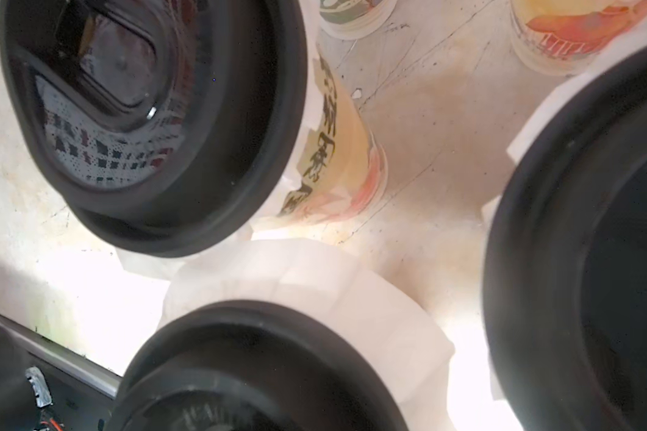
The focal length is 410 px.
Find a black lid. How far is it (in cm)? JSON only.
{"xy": [153, 32], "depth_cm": 9.8}
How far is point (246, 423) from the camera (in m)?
0.091
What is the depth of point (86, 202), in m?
0.109
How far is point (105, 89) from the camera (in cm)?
10.7
